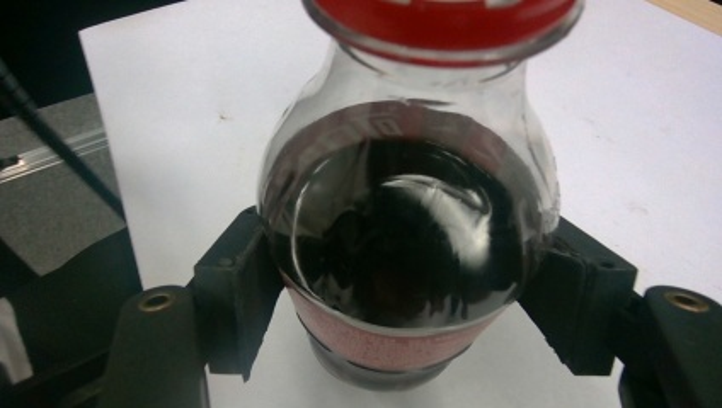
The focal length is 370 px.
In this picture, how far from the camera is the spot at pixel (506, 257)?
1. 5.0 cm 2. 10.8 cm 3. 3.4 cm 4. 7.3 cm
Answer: 4.
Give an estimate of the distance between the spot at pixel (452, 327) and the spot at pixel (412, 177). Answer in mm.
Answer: 32 mm
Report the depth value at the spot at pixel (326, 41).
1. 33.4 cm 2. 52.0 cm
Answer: 1.
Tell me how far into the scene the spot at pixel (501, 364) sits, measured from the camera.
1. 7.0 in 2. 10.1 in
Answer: 1.
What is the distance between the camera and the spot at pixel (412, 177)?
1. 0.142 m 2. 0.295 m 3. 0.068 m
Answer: 3.
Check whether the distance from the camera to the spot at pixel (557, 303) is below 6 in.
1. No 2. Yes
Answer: 2.
